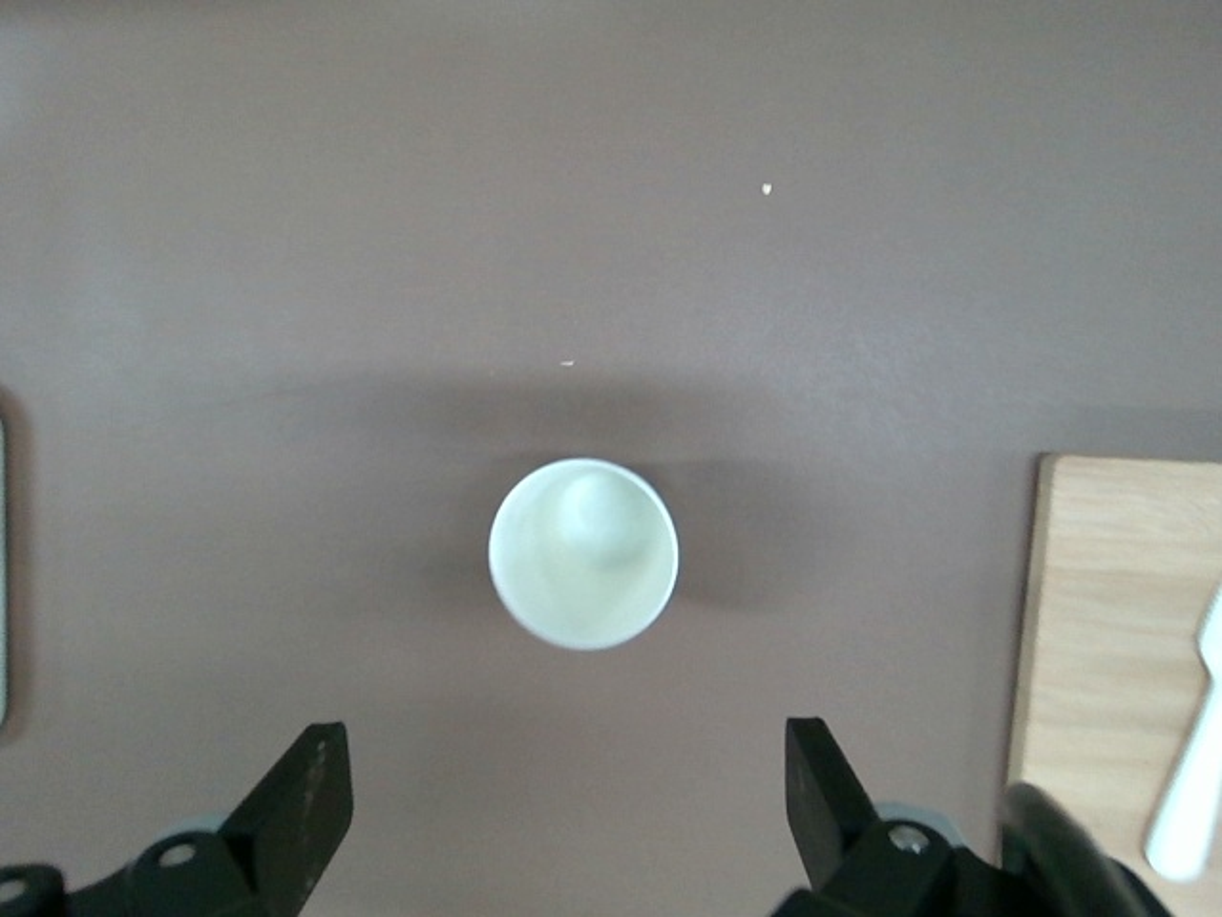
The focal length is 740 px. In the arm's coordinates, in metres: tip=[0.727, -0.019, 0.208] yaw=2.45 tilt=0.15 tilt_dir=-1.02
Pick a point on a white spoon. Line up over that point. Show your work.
White spoon: at (1188, 774)
Where the gripper would land: (639, 574)
Offset right in the image: about 0.249 m
Offset up in the image: about -0.098 m
Image right, in the arm's axes = (cos(yaw), sin(yaw)) = (cos(2.45), sin(2.45)) = (-0.770, 0.638)
Image up, in the arm's axes = (-sin(yaw), cos(yaw)) = (-0.638, -0.770)
Move = offset right * image right + offset up * image up = 0.249 * (-0.770, 0.638) + (-0.098) * (-0.638, -0.770) = (-0.129, 0.234) m
Target = tip + move = (0.727, -0.019) + (-0.129, 0.234) = (0.598, 0.215) m
Distance to move = sqrt((-0.129)^2 + 0.234^2) = 0.267 m
Lined up to begin with (within 0.02 m)? 0.267 >= 0.02, so no
